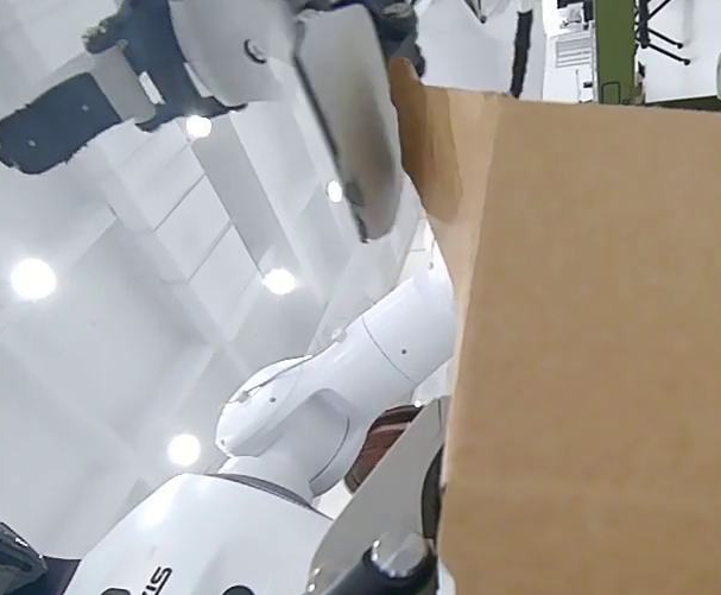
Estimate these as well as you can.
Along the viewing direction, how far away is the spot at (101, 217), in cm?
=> 446.6 cm
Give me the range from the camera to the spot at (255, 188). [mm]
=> 5009 mm
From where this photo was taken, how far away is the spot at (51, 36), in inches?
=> 159.6 in
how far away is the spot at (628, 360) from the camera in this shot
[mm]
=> 64 mm
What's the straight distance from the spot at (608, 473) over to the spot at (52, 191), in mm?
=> 4663 mm
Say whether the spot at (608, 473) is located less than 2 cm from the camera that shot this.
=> No
